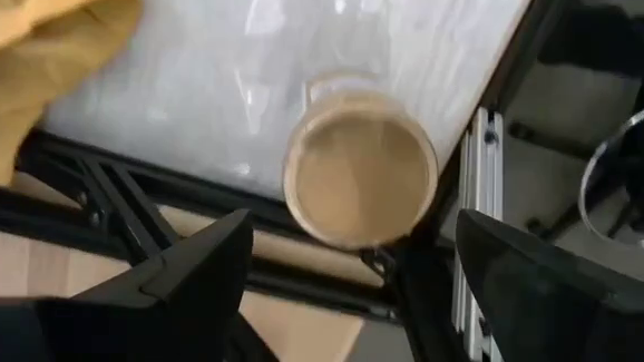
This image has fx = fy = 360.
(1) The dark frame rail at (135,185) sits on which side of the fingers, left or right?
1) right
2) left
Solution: 2
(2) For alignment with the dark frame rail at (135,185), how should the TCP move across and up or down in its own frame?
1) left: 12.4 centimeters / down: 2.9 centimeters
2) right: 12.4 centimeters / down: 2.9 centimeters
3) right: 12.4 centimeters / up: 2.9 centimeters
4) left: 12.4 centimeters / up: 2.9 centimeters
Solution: 1
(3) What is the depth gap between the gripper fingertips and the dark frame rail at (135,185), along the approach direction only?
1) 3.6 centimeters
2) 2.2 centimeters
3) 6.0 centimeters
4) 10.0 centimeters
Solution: 4
